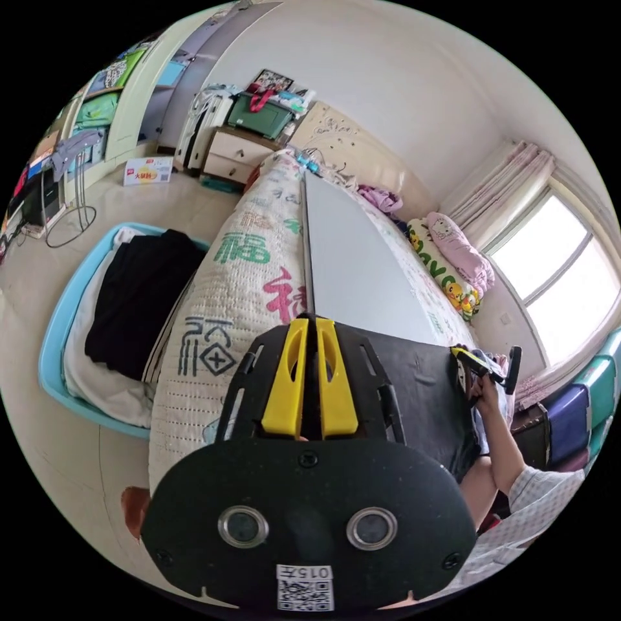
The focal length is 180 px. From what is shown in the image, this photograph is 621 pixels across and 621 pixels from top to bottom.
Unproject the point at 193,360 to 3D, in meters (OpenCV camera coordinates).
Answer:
(-0.136, 0.051, 0.176)

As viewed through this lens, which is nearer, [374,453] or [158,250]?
[374,453]

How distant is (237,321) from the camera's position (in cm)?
22.5

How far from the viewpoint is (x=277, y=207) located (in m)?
0.497

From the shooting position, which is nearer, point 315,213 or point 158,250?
point 158,250

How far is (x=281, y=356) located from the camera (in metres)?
0.090

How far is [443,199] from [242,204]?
2.987 metres

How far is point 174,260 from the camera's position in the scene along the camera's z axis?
415 mm

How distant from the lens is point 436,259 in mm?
1369

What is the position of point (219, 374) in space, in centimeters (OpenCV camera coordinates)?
(-10.3, 6.5, 18.0)

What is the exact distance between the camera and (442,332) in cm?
67.4

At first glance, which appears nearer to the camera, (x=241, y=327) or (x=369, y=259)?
(x=241, y=327)

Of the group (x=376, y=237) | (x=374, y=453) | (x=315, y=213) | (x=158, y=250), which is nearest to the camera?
(x=374, y=453)

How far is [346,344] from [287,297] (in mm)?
214

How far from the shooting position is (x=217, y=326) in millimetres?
209

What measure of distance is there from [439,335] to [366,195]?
1.742m

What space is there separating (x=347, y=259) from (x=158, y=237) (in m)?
0.589

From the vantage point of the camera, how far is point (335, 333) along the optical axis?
0.106 metres

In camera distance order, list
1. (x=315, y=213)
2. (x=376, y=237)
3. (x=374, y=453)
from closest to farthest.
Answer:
(x=374, y=453) → (x=315, y=213) → (x=376, y=237)

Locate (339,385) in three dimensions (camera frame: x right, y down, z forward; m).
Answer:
(0.012, 0.031, 0.076)

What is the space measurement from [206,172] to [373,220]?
149.7 centimetres

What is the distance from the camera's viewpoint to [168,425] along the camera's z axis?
0.427ft

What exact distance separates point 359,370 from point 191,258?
0.577 meters
